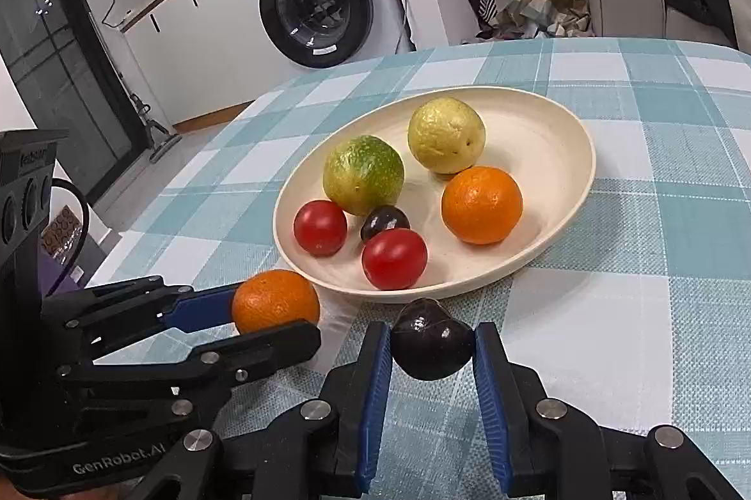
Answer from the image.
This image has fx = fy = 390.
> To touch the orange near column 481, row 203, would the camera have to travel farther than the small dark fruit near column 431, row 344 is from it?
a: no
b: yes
b
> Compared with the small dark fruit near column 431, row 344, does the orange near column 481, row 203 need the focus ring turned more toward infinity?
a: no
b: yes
b
